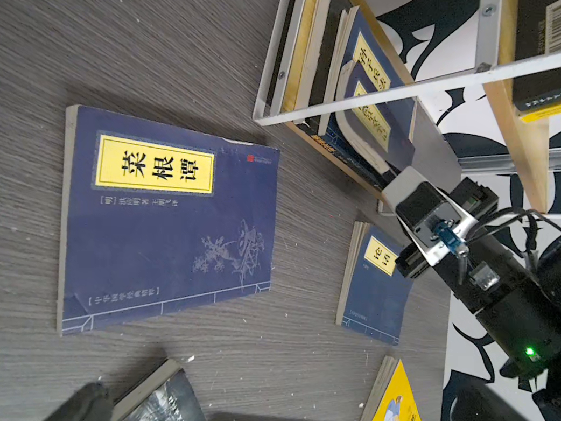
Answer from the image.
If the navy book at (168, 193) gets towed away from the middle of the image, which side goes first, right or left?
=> Left.
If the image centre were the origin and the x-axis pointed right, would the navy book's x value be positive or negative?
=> Negative.
